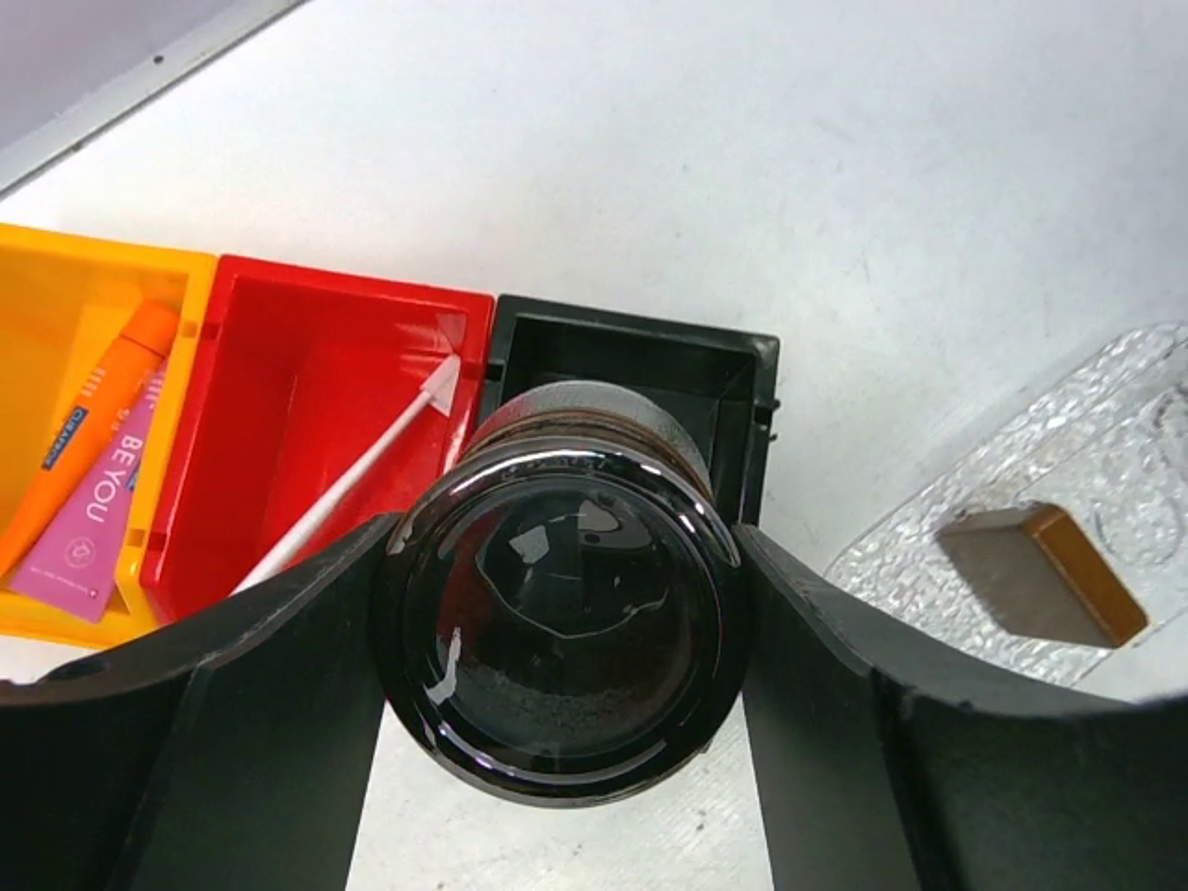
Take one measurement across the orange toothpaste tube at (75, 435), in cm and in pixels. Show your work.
True span ≈ 2.2 cm
Endpoints: (62, 427), (100, 452)
Span in the image = √((100 − 62)² + (452 − 427)²) = 45 px
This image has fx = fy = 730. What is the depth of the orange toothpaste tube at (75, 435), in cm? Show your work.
Depth = focal length × true span ÷ span in the image = 730 × 2.2 ÷ 45 = 35.7 cm
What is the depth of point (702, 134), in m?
0.402
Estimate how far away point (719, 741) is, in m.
0.352
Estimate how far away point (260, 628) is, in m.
0.088
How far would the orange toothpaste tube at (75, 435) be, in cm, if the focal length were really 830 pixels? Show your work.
Depth = focal length × true span ÷ span in the image = 830 × 2.2 ÷ 45 = 40.6 cm
